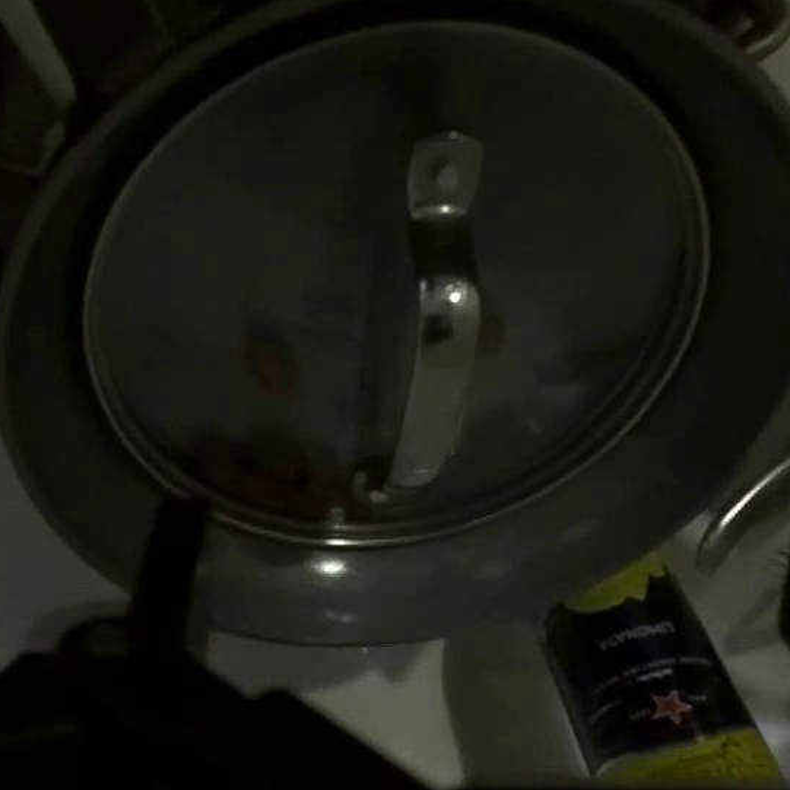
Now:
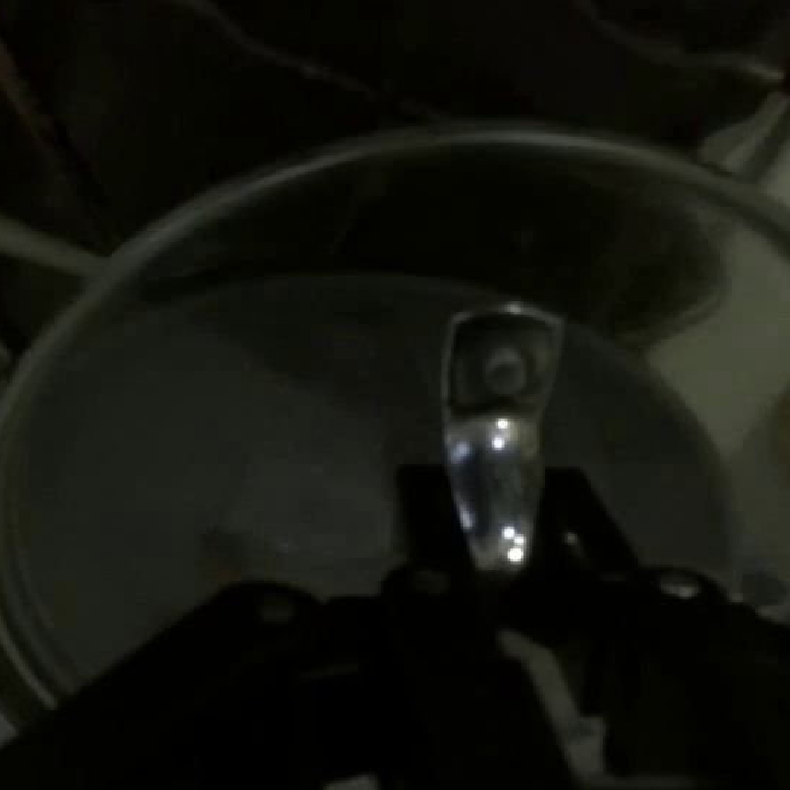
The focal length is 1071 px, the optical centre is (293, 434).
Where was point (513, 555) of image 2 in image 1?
moved
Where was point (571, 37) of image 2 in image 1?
out of view
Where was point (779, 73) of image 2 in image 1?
out of view
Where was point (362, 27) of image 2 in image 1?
out of view
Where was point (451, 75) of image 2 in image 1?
out of view
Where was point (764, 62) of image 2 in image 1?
out of view
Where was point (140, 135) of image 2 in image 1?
out of view
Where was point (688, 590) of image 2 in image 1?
on the gripper
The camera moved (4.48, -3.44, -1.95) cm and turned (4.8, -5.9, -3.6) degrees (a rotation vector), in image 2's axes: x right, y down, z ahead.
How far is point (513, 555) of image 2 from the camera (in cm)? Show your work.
In image 1: it moved, so can't triangulate
Depth by eye: about 15.0 cm
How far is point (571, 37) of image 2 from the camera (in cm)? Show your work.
In image 1: out of view, so can't triangulate
Depth by eye: about 27.1 cm
